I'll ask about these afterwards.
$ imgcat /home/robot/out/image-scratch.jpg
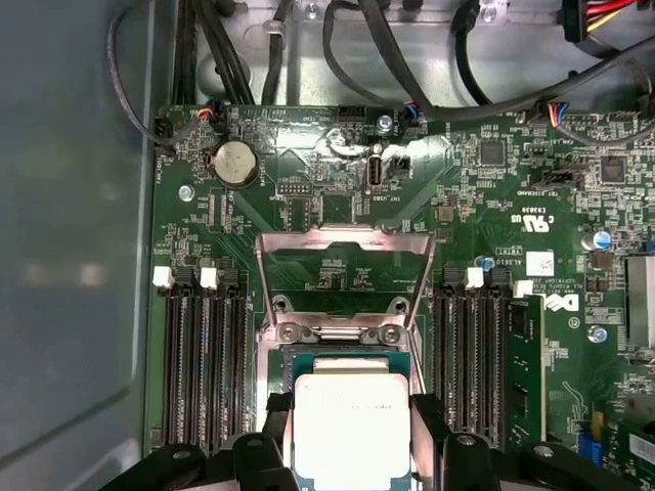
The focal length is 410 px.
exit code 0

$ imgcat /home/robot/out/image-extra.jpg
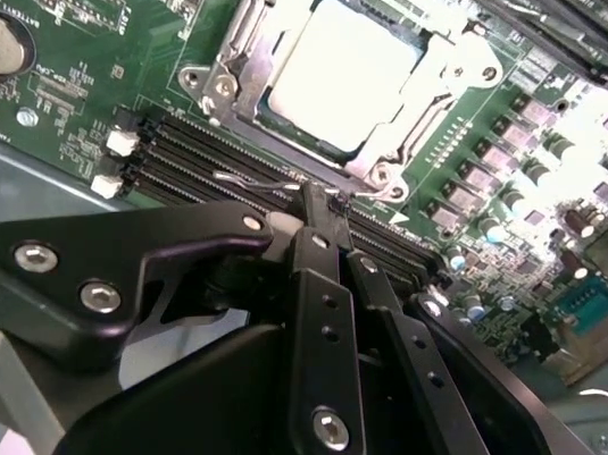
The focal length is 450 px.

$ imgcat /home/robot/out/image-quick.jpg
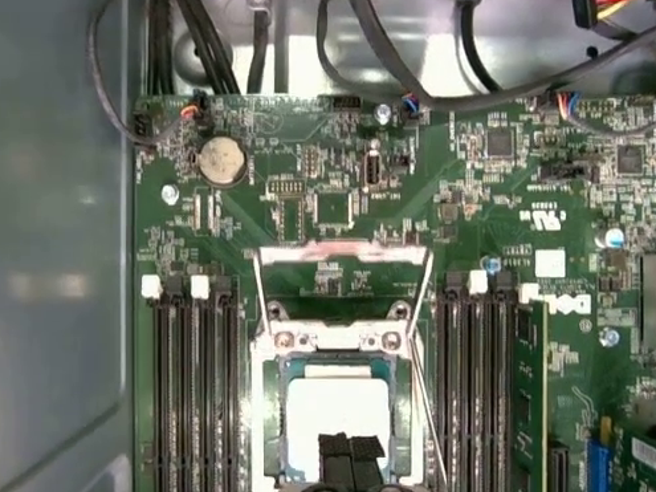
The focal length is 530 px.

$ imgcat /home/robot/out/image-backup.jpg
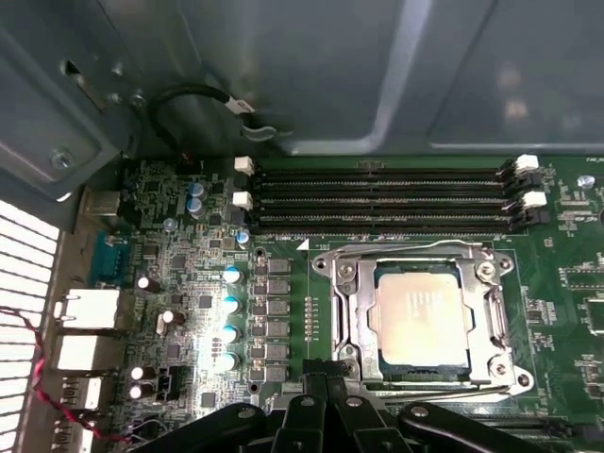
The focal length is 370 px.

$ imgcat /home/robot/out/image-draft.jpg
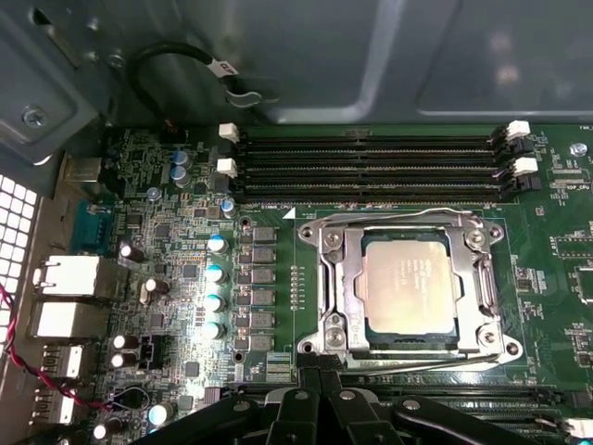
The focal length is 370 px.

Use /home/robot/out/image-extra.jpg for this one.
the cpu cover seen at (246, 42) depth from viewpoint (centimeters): 15.6
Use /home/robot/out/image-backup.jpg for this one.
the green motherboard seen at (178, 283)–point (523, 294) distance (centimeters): 17.5
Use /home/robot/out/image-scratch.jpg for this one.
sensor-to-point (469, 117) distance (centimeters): 18.7
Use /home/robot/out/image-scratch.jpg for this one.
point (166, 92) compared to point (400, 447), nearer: point (400, 447)
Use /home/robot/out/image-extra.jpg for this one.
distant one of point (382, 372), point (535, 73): point (535, 73)
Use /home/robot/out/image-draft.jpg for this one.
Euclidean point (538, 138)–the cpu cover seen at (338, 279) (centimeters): 13.7
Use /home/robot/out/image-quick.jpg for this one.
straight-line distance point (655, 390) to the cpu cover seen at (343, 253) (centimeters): 15.2
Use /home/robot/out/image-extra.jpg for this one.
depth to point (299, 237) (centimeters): 11.7
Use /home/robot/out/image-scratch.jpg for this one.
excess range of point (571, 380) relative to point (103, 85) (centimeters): 3.3
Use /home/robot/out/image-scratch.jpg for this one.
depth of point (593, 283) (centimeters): 18.9
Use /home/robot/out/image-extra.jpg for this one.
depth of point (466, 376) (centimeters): 10.3
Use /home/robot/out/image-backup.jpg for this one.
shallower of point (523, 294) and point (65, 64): point (65, 64)
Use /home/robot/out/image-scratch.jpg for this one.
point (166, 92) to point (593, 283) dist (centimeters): 22.9
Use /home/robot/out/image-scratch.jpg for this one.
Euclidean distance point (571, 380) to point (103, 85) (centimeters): 23.8
